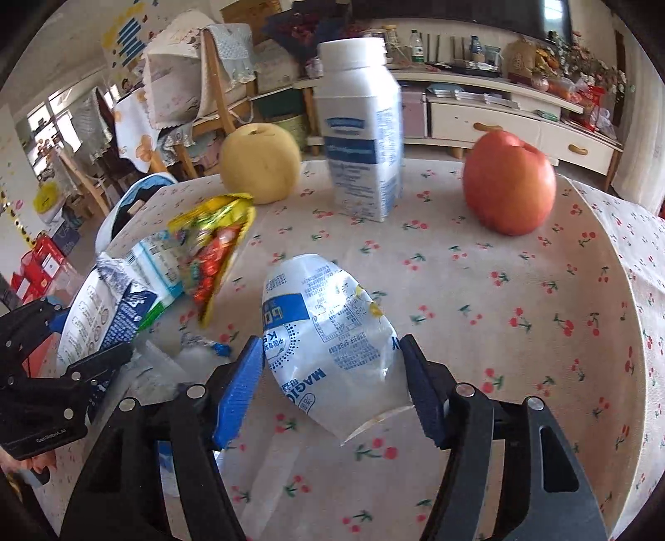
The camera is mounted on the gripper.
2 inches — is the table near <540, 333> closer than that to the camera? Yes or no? No.
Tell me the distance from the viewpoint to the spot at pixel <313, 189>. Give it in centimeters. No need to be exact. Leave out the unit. 24
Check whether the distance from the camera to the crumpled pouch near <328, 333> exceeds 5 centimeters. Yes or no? Yes.
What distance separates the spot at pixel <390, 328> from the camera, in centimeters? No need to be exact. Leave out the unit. 12
